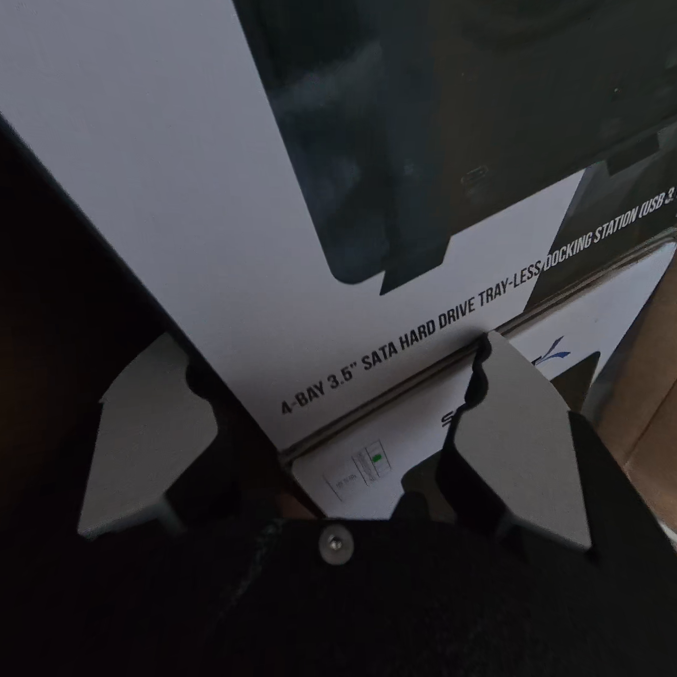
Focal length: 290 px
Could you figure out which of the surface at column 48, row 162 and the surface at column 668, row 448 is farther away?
The surface at column 668, row 448

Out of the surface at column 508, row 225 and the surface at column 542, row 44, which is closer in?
The surface at column 542, row 44

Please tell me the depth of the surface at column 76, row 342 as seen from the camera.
11.6 centimeters

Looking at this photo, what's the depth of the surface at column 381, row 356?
11.0 centimeters

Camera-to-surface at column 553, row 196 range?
10.5 centimeters

